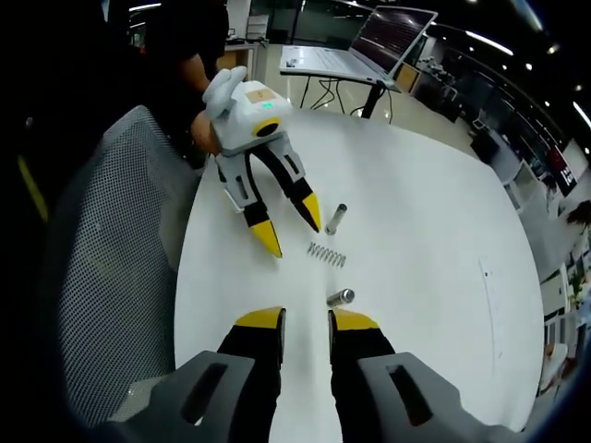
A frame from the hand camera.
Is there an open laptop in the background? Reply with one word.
Yes

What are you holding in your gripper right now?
I'm not holding anything; my gripper is open and empty.

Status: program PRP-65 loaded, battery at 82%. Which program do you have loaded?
Program PRP-65 is loaded.

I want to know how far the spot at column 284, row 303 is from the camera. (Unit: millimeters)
222

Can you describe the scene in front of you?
A white table with rounded edges holds a coil spring and two small metal cylinders. A person on the left is holding a white and grey gripper with yellow tips over the table, and a grey mesh surface is in the left foreground. Behind the table is an indoor workspace with an open laptop on a stand.

